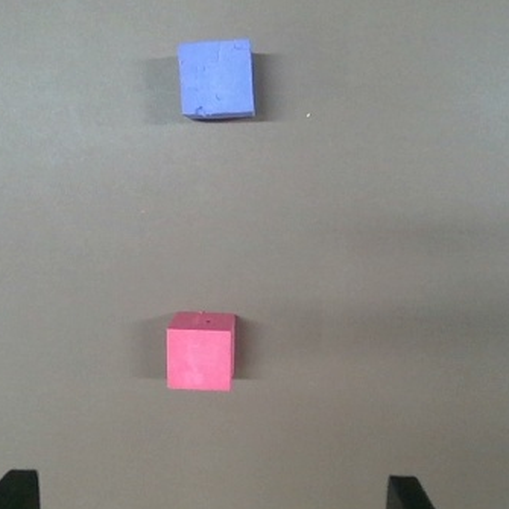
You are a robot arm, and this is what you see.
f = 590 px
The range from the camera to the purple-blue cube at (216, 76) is 49.5 cm.
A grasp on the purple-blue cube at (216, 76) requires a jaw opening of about 6.3 cm.
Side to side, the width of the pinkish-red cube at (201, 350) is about 6.4 cm.
